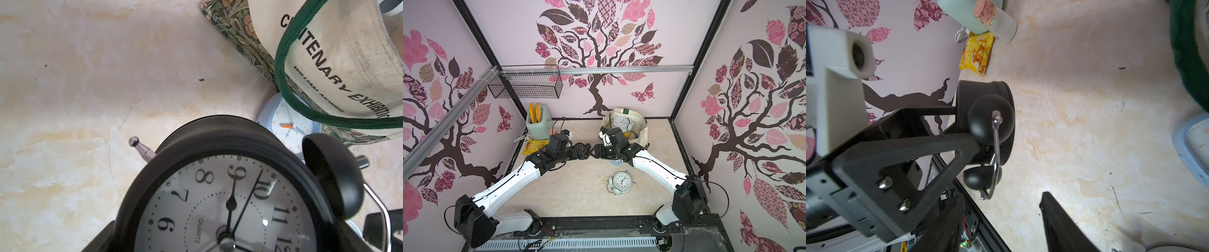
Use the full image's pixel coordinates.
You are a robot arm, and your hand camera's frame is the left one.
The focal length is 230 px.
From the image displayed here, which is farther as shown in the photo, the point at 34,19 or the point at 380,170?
the point at 380,170

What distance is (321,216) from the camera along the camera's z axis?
75 mm

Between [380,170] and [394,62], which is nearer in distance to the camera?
[394,62]

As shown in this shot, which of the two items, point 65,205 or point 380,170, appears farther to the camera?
point 380,170

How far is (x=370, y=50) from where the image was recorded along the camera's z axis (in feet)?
0.546

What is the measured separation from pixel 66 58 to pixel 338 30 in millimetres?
284

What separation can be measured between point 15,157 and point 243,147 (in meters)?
0.256

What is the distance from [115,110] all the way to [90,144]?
0.043 metres

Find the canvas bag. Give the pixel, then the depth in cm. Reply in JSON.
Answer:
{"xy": [334, 56], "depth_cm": 19.6}

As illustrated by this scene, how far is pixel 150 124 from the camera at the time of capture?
0.293 metres

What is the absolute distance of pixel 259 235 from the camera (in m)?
0.078

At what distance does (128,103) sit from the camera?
28.7 centimetres

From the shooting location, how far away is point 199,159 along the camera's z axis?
7.8 cm

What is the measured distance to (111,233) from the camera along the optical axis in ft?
0.276

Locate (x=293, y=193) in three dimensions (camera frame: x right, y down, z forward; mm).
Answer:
(31, 21, 76)

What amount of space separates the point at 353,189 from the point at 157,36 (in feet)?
0.964

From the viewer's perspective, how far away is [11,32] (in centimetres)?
25.5

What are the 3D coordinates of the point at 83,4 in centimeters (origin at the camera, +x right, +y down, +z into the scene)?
(-14.5, -14.2, 28.6)
